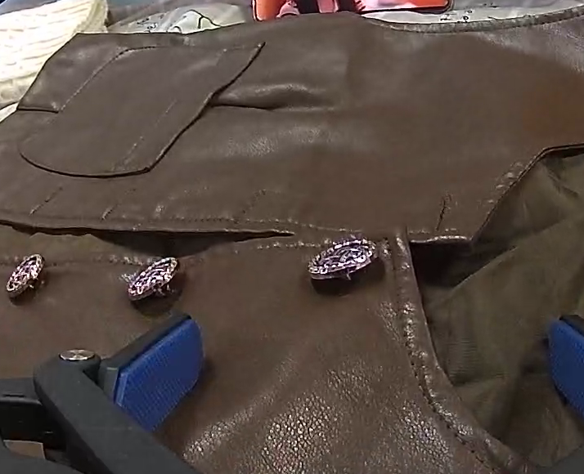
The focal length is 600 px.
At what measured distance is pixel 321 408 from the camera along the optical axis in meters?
0.137

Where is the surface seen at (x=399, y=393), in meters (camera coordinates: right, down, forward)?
(0.024, 0.036, 0.135)

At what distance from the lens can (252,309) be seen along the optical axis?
0.171 meters

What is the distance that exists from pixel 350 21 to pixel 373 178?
0.156 m

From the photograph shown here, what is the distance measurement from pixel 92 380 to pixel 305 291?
0.085 m

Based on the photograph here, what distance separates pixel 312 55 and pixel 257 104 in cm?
4.6

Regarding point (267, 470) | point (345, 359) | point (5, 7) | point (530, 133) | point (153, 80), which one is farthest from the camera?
point (5, 7)

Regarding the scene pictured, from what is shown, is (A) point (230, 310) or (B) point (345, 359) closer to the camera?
(B) point (345, 359)

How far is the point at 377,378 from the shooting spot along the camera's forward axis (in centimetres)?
14.0

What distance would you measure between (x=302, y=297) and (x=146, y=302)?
5.3 centimetres

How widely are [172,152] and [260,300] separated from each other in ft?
0.408

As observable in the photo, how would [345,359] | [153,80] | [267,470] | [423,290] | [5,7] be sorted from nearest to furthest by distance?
[267,470] → [345,359] → [423,290] → [153,80] → [5,7]

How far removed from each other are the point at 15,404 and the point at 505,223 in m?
0.150

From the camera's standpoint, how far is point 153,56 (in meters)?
0.369

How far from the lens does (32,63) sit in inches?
16.84

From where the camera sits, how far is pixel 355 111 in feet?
0.864

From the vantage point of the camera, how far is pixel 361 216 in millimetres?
204

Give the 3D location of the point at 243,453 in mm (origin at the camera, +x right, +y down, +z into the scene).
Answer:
(-12, 49, 130)

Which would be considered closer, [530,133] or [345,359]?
[345,359]

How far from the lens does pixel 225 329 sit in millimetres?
168

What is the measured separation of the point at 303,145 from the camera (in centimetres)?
25.1

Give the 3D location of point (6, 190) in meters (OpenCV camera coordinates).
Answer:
(-0.144, -0.020, 0.280)

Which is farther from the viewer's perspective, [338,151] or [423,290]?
[338,151]
